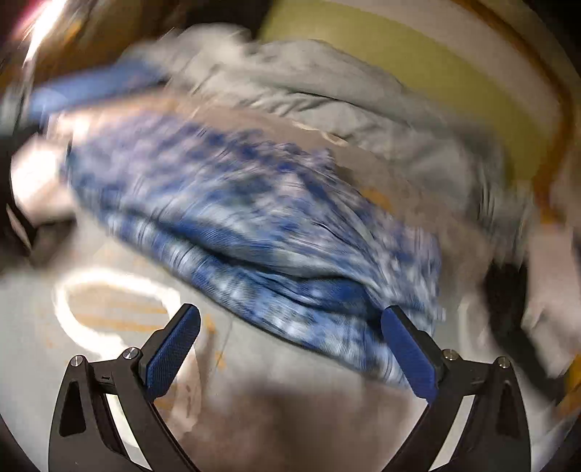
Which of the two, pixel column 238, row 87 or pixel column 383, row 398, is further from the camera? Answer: pixel column 238, row 87
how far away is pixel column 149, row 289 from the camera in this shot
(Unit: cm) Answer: 14.2
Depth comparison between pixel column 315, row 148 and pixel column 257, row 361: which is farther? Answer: pixel column 315, row 148
